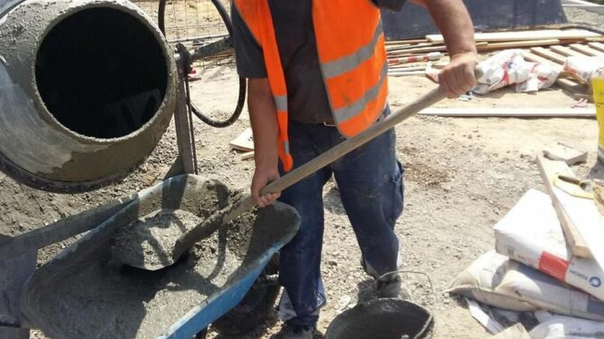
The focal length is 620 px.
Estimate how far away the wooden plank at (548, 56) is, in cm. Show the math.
Edges: (532, 47), (564, 62)
Actual size ≈ 36.4 cm
Size in pixels = √((564 − 532)² + (62 − 47)²) = 35 px
Depth = focal length × actual size / size in pixels = 620 × 36.4 / 35 = 644.8 cm
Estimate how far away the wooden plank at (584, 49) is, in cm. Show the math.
Edges: (569, 44), (600, 54)
Actual size ≈ 33.1 cm
Size in pixels = √((600 − 569)² + (54 − 44)²) = 33 px
Depth = focal length × actual size / size in pixels = 620 × 33.1 / 33 = 621.9 cm
